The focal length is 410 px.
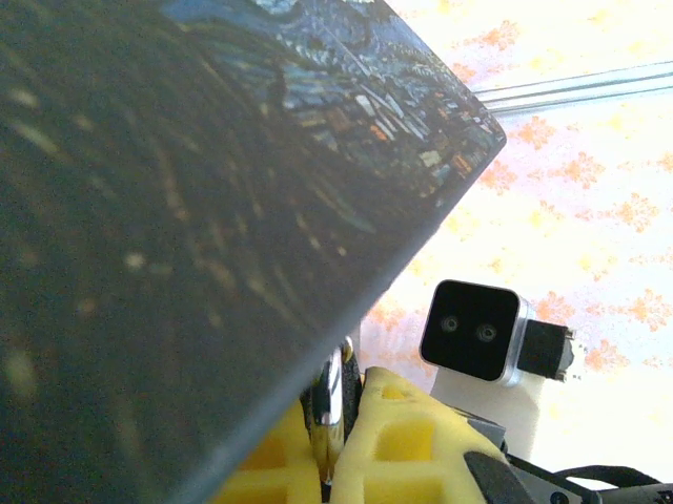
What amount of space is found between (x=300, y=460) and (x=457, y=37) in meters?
0.617

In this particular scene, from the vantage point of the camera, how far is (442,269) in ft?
2.192

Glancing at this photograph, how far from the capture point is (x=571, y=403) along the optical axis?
578mm

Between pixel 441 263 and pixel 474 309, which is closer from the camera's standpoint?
pixel 474 309

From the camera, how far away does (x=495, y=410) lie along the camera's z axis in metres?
0.183

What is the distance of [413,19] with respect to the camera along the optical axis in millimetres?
525

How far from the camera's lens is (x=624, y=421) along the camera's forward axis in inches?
21.90

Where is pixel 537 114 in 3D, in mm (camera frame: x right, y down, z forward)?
(334, -224, 665)

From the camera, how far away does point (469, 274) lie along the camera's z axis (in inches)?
25.75

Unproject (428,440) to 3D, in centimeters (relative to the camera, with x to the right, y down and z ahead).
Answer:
(1.6, 3.1, 6.8)

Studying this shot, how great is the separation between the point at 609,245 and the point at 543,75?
0.276m

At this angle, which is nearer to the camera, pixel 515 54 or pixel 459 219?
pixel 515 54

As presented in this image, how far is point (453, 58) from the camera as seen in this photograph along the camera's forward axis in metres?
0.597

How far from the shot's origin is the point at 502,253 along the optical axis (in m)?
0.645

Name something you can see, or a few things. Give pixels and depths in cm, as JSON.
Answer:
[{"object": "padlock", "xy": [332, 386], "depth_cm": 6.8}]

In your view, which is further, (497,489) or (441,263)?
(441,263)

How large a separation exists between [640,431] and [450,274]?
32.4 centimetres

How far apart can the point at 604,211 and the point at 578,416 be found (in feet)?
0.983
